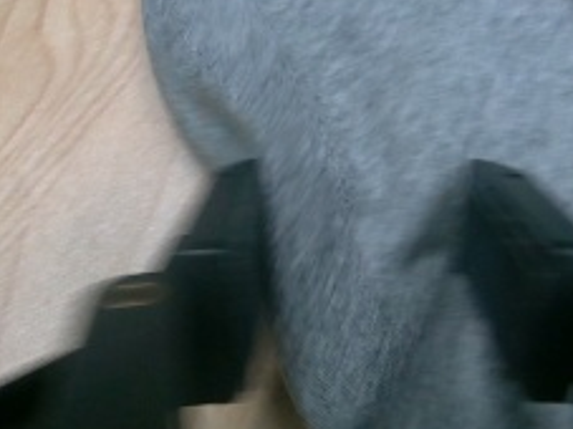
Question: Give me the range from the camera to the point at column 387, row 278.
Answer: Around 9.2 centimeters.

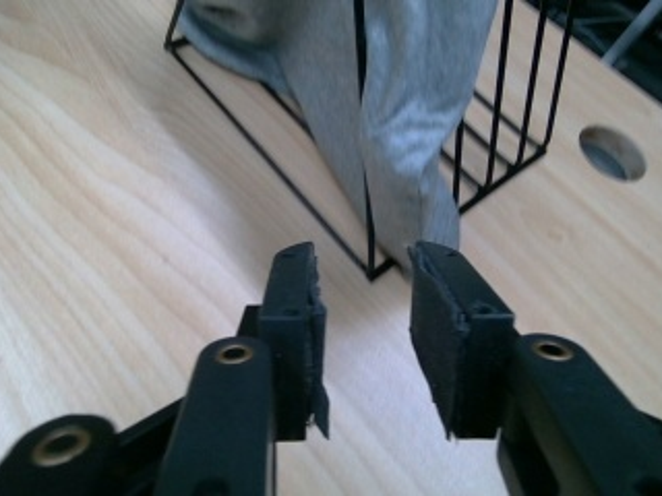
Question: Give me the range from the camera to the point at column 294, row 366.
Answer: Around 7.5 centimeters.

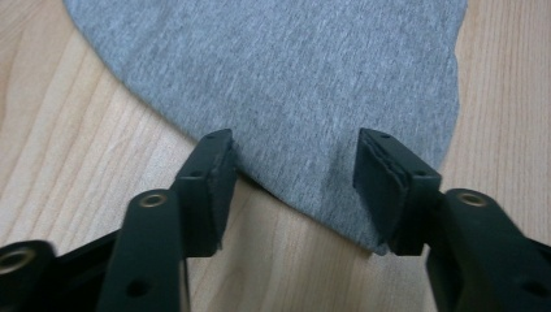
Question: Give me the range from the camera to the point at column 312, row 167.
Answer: Around 11.3 centimeters.

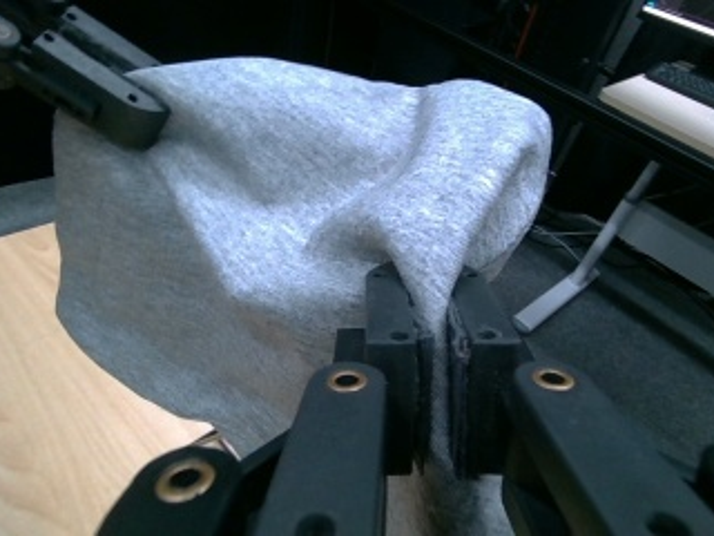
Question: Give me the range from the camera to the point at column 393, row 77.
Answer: Around 179.4 centimeters.

